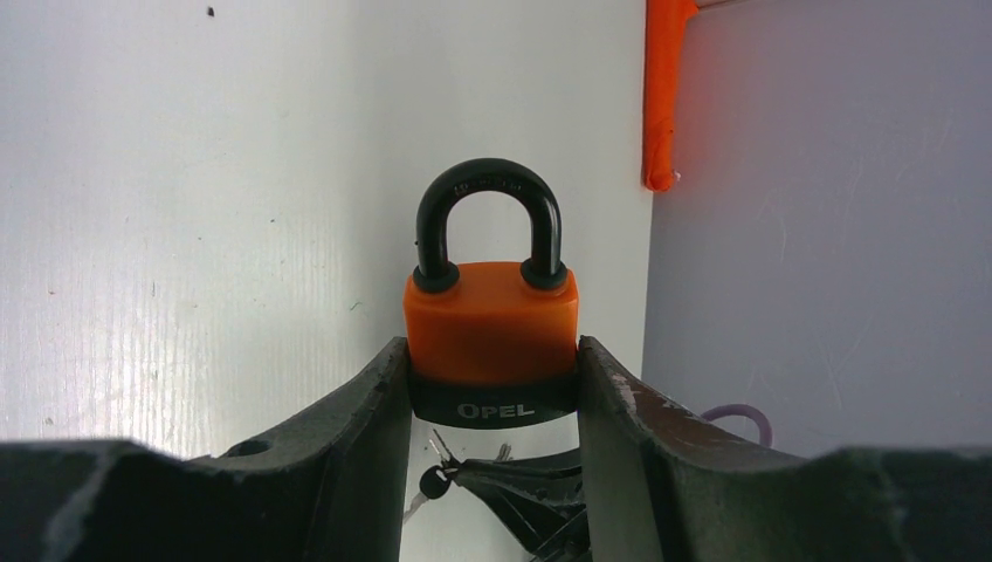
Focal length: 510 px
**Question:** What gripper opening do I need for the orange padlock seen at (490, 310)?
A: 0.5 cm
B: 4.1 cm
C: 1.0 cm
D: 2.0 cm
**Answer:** B

